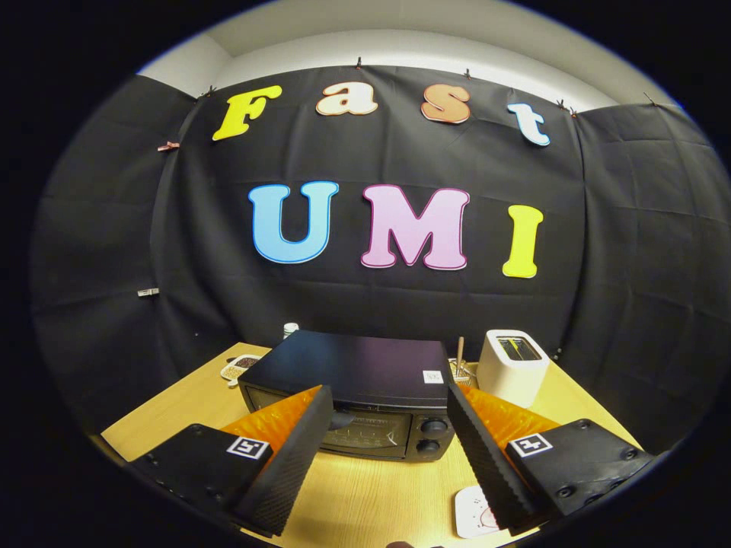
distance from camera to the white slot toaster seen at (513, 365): 40.9 cm
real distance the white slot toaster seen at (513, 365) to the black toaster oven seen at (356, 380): 33.0 cm
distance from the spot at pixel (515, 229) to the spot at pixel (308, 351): 85.0 cm
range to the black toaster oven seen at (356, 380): 31.0 cm
